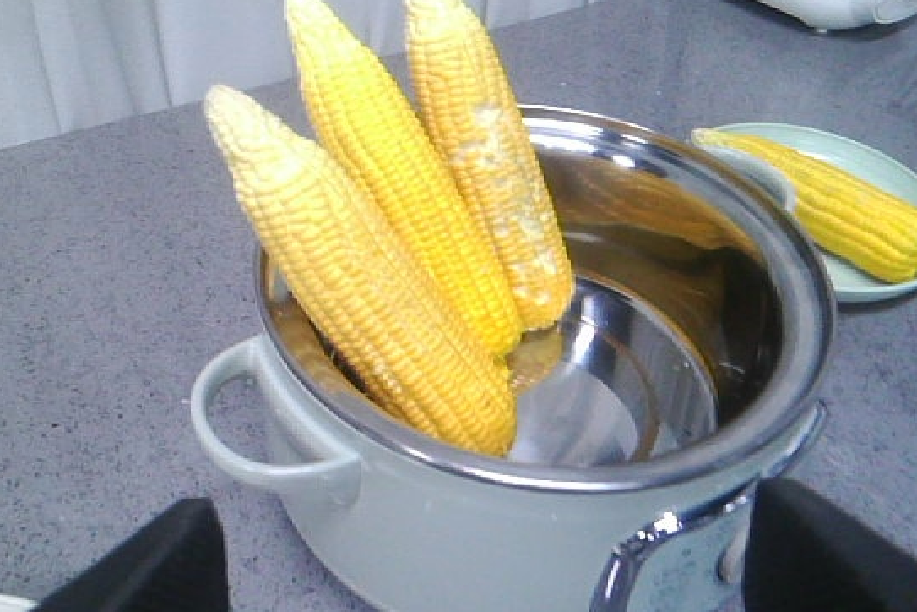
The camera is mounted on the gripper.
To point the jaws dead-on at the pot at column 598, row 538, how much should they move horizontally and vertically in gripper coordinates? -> The sideways and vertical offset from the gripper's axis to the pot at column 598, row 538 is 4.0 centimetres right and 9.8 centimetres down.
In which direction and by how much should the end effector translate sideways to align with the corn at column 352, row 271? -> Laterally, the corn at column 352, row 271 lies away from the gripper tips by 4.7 centimetres left.
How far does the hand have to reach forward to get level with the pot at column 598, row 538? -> The approach depth from the fingertips to the pot at column 598, row 538 is about 13.8 centimetres.
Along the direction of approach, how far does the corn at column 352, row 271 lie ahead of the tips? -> The gripper's remaining advance to be level with the corn at column 352, row 271 is 19.6 centimetres.
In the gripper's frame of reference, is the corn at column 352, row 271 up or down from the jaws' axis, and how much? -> The TCP, moving up or down in the end effector's frame to center on the corn at column 352, row 271, needs to go 2.1 centimetres down.
